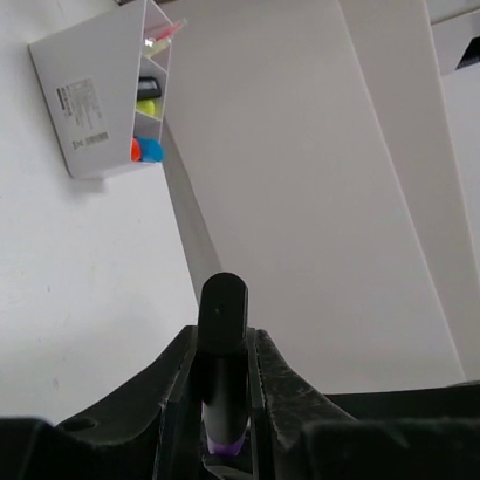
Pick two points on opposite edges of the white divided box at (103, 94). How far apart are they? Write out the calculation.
Real size ~ 14.2 cm
Endpoints: (49, 112), (167, 74)
Apparent size = sqrt((167 - 49)**2 + (112 - 74)**2) = 124 px
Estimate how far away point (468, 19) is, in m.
1.191
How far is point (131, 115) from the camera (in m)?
0.458
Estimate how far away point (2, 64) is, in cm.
41.3
